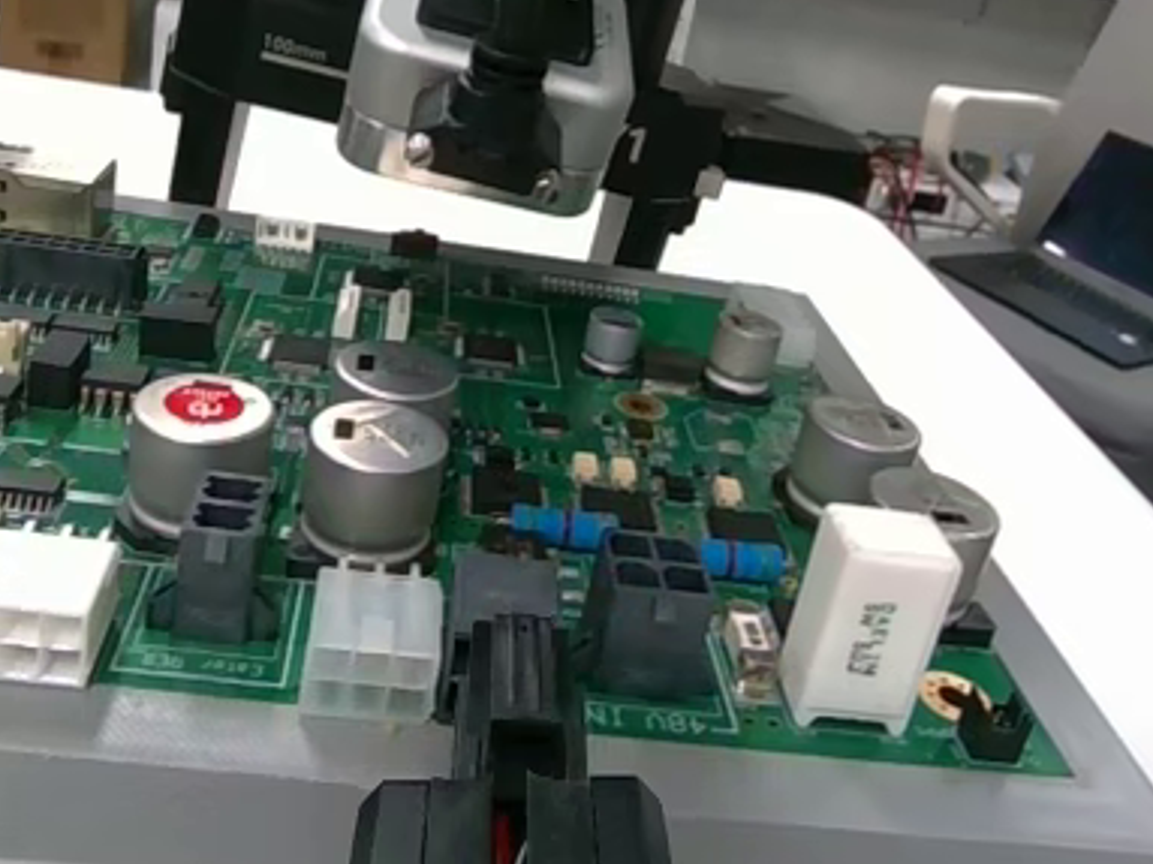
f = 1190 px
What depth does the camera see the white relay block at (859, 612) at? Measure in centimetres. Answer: Depth: 12.7 cm.
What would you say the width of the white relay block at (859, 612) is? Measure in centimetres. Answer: I'd say 1.6 cm.
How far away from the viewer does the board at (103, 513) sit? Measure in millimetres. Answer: Estimated at 157 mm.
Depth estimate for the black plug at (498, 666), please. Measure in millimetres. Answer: It's 121 mm away.
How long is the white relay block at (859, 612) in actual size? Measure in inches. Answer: I'd say 1.0 in.
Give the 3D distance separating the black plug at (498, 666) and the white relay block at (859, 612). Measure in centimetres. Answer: Estimated: 3.9 cm.
